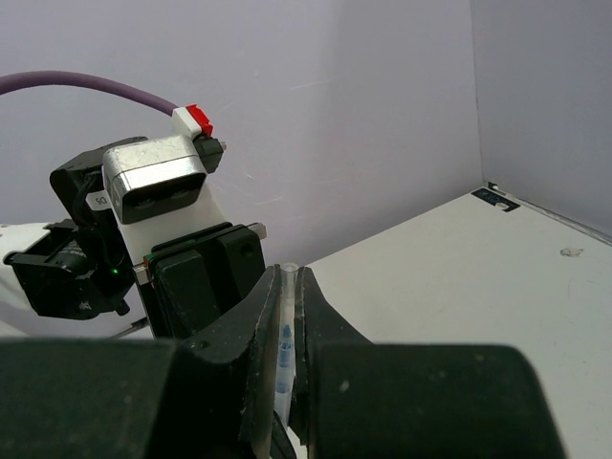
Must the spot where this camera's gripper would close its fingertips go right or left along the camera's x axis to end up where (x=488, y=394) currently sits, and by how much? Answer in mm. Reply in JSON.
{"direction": "right", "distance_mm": 22}

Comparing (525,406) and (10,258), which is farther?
(10,258)

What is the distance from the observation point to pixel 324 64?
65.8cm

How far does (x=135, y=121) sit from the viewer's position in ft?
1.981

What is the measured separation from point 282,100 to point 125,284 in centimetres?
47.3

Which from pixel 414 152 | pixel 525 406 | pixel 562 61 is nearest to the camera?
pixel 525 406

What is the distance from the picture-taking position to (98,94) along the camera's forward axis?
0.573m

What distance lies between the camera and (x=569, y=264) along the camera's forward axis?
1.875ft

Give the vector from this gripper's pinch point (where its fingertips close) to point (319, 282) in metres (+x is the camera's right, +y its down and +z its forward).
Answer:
(0.032, 0.074, 0.569)

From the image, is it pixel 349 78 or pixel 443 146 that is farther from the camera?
pixel 443 146

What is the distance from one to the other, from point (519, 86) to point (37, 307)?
76.9 cm

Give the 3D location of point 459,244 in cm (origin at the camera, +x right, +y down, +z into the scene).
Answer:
(28.2, 1.7, 68.8)

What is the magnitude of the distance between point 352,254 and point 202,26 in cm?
48.3

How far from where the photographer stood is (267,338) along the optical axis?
4.01 inches

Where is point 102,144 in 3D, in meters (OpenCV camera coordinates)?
(-0.331, -0.147, 0.604)

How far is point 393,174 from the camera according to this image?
79.3 centimetres

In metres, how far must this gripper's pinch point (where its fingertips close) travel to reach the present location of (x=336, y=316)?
0.056

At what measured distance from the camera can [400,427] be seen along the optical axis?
3.0 centimetres

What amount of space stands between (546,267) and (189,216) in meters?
0.576

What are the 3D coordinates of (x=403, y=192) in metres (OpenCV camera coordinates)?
(0.211, -0.093, 0.819)

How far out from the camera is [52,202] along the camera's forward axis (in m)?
0.619

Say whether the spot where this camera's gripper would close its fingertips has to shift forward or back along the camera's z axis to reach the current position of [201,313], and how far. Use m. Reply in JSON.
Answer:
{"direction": "forward", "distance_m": 0.046}

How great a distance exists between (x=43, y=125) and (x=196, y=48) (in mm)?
265

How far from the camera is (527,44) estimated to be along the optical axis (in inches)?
24.10

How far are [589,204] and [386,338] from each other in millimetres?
421

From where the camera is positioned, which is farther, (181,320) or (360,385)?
(181,320)

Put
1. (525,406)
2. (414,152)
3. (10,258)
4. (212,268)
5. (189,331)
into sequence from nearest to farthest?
(525,406), (189,331), (212,268), (10,258), (414,152)
